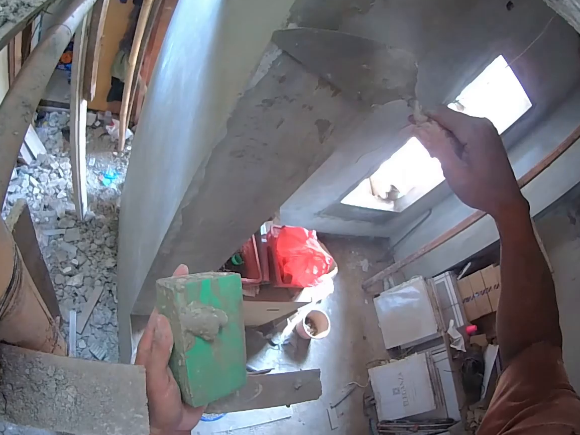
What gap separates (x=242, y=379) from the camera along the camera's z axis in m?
0.281

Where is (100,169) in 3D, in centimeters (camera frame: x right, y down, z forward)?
(-174.2, -43.5, 245.8)

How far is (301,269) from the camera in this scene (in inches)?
64.24

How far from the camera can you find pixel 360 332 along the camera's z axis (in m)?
2.728

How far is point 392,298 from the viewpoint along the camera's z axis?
375.6 centimetres

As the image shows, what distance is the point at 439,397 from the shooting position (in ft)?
6.777

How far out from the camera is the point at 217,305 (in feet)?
0.876

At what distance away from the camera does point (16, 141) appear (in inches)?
10.36

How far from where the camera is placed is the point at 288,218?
237.2 centimetres

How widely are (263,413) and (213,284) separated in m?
2.043

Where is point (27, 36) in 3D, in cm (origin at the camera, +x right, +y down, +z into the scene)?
(-189.9, -134.4, 135.0)

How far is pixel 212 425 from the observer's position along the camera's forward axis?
5.387ft

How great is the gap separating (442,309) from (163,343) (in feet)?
9.667

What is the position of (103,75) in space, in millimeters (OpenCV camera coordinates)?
(-1660, -1286, 2215)
